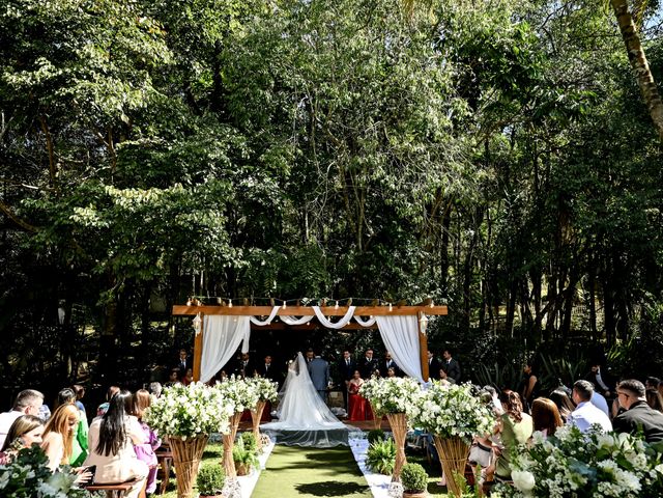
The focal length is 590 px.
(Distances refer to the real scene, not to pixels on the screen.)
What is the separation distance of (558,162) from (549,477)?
46.3 ft

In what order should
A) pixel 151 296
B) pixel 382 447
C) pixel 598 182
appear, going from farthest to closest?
pixel 151 296, pixel 598 182, pixel 382 447

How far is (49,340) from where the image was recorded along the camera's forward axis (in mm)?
17297

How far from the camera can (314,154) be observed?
14.3 m

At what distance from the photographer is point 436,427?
509cm

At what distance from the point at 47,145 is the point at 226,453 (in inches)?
386

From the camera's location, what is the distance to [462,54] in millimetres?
13984

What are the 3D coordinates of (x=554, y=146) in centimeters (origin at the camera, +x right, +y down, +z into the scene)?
(638, -292, 1683)

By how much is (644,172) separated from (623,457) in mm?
12261

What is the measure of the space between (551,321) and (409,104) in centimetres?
830

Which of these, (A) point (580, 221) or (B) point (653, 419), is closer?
(B) point (653, 419)

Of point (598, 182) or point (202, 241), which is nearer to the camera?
point (202, 241)

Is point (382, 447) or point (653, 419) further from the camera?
point (382, 447)

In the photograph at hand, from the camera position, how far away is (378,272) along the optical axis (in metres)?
15.3

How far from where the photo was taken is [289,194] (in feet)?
48.9

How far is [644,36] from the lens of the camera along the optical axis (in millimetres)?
14352

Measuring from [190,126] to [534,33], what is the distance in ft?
28.7

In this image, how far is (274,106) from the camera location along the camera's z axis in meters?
13.8

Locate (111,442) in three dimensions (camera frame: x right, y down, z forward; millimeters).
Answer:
(-1831, 1607, 4895)

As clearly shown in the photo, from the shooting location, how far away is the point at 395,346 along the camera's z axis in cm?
1190

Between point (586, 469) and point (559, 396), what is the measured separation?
377 cm

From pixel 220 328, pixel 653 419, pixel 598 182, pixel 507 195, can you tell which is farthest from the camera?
pixel 507 195

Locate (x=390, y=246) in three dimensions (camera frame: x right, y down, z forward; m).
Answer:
(1.56, -0.07, 15.64)
